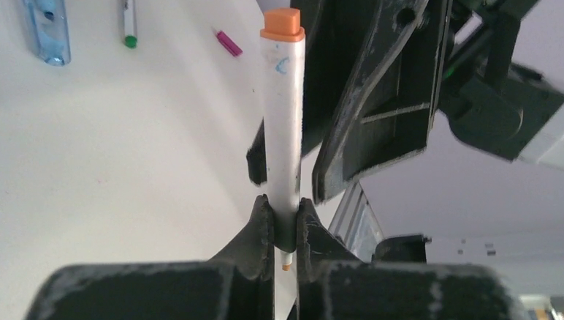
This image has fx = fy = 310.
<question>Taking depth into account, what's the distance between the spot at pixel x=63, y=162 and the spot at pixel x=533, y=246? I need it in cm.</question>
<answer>43.8 cm or so.</answer>
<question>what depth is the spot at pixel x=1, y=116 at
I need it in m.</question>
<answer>I'd estimate 0.199 m.</answer>
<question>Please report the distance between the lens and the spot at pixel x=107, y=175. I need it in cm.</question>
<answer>Maybe 24.2 cm.</answer>
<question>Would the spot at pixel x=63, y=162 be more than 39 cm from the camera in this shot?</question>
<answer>Nope.</answer>
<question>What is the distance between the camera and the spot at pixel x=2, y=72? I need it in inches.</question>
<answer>Around 8.2 in.</answer>
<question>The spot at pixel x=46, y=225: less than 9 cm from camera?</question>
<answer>Nope.</answer>
